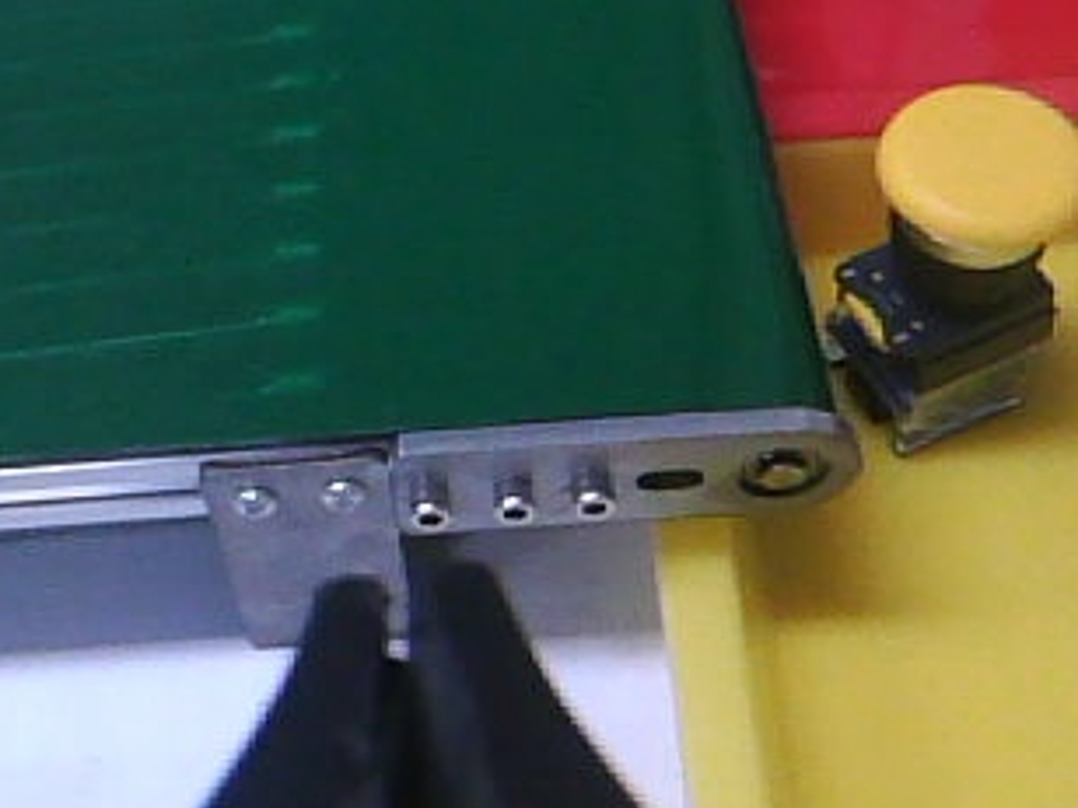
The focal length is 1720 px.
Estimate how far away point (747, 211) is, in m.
0.322
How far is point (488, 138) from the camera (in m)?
0.337
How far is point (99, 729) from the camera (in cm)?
34.2
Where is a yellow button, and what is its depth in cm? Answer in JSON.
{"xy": [981, 162], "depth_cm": 31.4}
